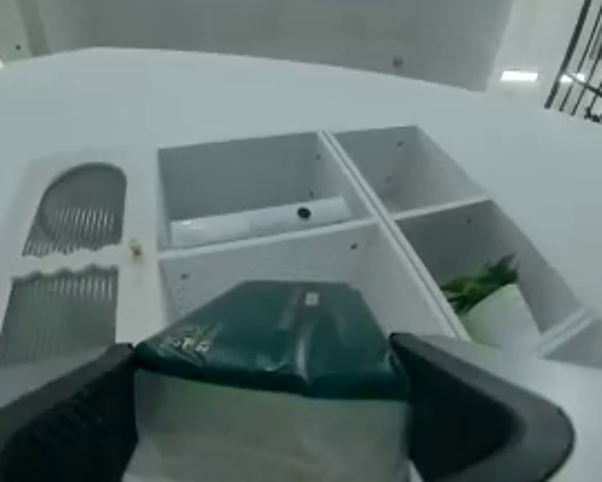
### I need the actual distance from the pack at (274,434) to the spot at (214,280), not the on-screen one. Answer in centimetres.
49.5

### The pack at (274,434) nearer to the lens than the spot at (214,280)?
yes

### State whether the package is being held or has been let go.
The package is being held between the gripper's jaws.

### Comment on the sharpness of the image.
Somewhat blurry and low in detail.

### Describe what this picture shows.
A gripper with dark jaws holds a dark green and pale package in front of a white shelving unit with open compartments, one of which holds something with green leaves.

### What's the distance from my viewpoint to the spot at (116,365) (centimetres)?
9.9

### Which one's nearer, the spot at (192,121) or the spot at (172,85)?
spot at (192,121)

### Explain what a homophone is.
A homophone is a word that sounds the same as another word but has a different meaning.

